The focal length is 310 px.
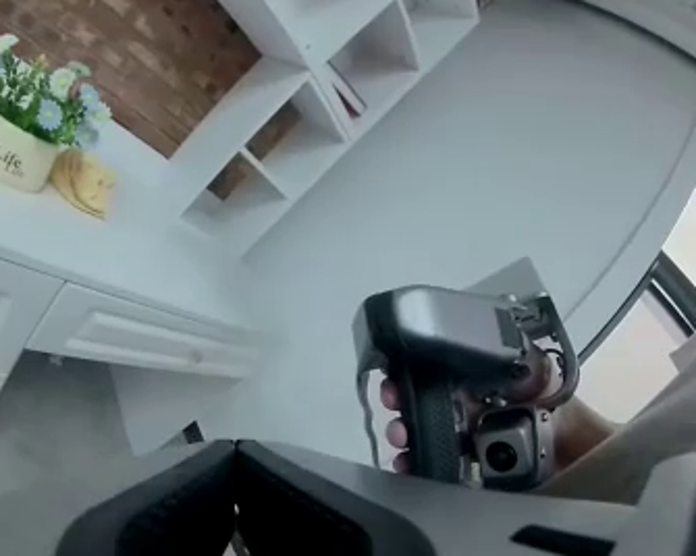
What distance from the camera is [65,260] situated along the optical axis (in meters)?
0.268

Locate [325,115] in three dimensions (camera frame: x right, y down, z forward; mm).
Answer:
(-43, -464, 859)

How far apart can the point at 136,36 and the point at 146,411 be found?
1.203m

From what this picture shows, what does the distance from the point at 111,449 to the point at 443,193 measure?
1.495 meters

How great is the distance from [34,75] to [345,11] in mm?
772

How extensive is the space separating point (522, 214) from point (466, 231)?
0.195m

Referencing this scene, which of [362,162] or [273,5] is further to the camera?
[362,162]

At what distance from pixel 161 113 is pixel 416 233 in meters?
0.922

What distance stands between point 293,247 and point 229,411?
727 mm

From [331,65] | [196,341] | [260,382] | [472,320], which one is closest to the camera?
[472,320]

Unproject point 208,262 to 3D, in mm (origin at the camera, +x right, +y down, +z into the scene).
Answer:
(-326, -40, 697)

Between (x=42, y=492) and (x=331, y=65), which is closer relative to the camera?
(x=42, y=492)

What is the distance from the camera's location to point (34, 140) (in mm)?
236

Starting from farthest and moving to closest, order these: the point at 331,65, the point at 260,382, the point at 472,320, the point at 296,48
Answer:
the point at 260,382, the point at 331,65, the point at 296,48, the point at 472,320

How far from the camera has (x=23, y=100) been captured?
20.8 cm

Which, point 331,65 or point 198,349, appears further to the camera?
point 331,65

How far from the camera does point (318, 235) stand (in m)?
1.247

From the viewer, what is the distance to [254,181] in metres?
1.015

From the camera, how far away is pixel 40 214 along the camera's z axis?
267 millimetres

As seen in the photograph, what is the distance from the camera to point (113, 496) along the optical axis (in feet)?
0.158

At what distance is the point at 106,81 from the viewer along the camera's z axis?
587 millimetres

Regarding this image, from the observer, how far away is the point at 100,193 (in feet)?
1.320

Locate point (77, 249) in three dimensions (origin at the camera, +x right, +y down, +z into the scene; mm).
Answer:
(-336, -40, 299)
